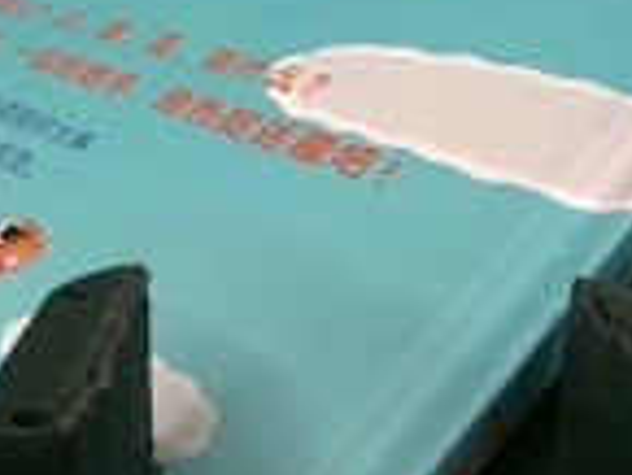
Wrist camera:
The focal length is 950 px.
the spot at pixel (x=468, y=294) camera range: 10.8 cm
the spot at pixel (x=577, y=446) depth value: 9.2 cm
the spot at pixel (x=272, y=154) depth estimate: 15.4 cm
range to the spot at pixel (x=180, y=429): 10.2 cm
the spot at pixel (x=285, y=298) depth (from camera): 11.9 cm
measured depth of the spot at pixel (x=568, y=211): 11.7 cm
